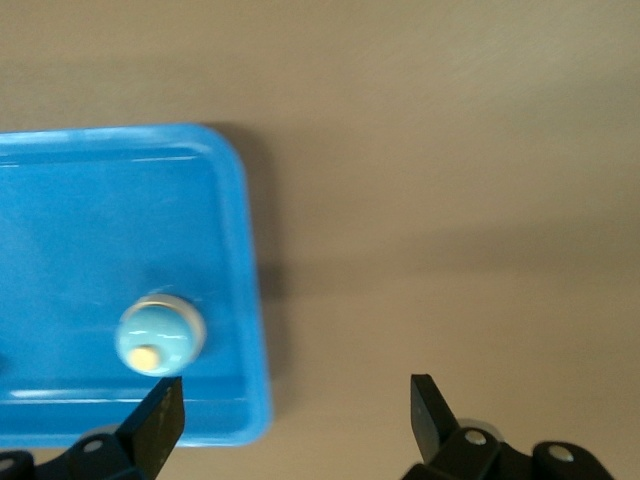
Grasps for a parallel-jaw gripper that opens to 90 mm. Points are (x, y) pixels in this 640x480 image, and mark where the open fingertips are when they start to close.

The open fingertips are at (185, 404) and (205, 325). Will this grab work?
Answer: No

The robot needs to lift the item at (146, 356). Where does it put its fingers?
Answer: [[163, 279], [165, 375]]

